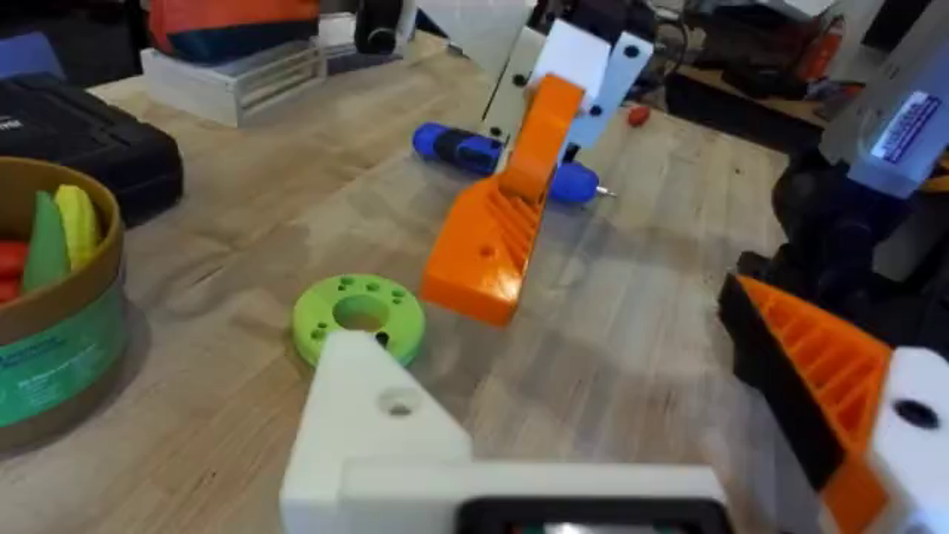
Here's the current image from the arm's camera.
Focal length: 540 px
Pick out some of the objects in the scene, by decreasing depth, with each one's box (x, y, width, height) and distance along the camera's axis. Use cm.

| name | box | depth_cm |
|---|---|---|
| small red object | [627, 105, 24, 23] | 83.7 |
| white wooden crate | [141, 13, 215, 115] | 55.9 |
| blue electric screwdriver | [412, 123, 203, 80] | 55.8 |
| black plastic case | [0, 74, 184, 151] | 40.6 |
| green plastic ring | [292, 274, 134, 92] | 38.3 |
| yellow toy corn | [55, 185, 46, 85] | 28.2 |
| green plastic toy | [22, 191, 49, 103] | 26.1 |
| brown cardboard bucket | [0, 157, 126, 294] | 24.9 |

